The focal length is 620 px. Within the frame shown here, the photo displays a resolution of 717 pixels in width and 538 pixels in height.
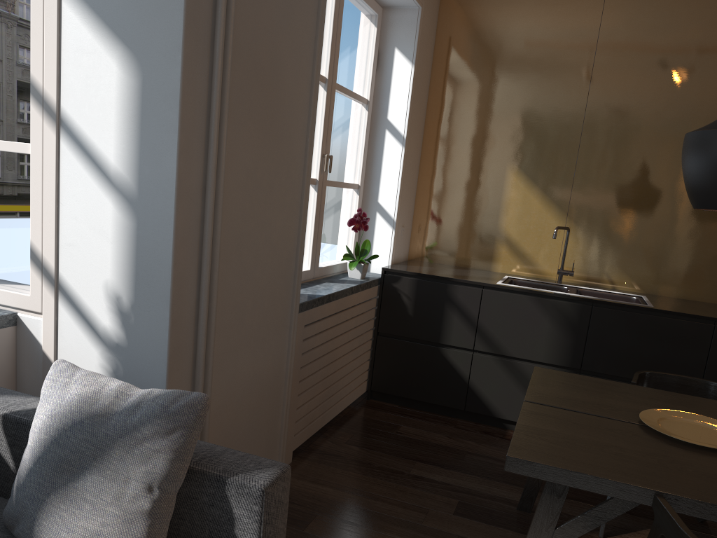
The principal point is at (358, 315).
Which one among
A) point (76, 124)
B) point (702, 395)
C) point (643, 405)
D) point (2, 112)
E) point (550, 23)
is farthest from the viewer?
point (2, 112)

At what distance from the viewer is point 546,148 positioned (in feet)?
13.6

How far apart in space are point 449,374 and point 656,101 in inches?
84.8

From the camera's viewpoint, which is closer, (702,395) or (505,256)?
(702,395)

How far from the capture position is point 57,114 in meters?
1.96

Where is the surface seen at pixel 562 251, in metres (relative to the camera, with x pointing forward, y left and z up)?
(4.21, -1.39, 0.44)

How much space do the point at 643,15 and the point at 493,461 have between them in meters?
2.89

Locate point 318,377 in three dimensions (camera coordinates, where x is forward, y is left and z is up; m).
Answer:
(3.22, 0.21, -0.32)

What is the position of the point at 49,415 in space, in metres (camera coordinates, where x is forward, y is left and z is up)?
(1.50, 0.75, -0.24)

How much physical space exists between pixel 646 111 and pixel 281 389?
292 cm

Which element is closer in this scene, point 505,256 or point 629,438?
point 629,438

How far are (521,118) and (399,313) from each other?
5.18 ft

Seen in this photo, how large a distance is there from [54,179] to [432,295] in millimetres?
2362

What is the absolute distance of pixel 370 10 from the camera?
12.4m

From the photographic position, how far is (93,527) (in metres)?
1.37

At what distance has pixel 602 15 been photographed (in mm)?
3915

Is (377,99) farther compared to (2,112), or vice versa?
(2,112)

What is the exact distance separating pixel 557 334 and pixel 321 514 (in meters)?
1.82

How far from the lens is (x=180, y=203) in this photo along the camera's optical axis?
1891 mm

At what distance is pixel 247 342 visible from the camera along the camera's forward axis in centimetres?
245

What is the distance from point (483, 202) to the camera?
434 cm

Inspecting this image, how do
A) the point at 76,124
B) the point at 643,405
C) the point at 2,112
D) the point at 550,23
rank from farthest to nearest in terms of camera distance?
the point at 2,112 > the point at 550,23 > the point at 643,405 > the point at 76,124

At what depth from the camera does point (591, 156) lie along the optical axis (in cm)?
406
